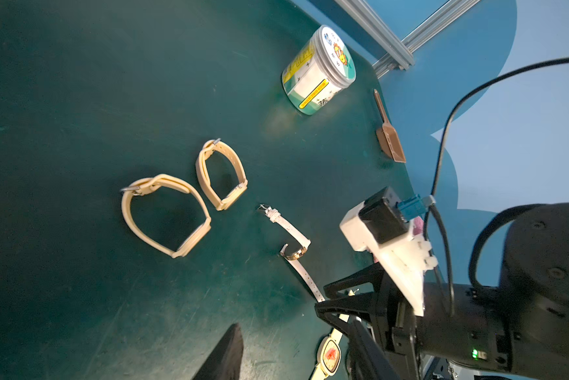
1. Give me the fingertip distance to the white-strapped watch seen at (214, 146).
approximately 7.1 in
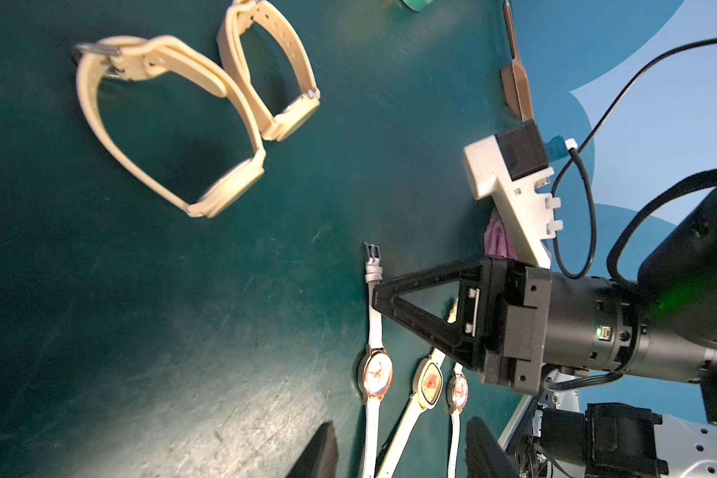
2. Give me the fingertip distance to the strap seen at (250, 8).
approximately 7.6 in
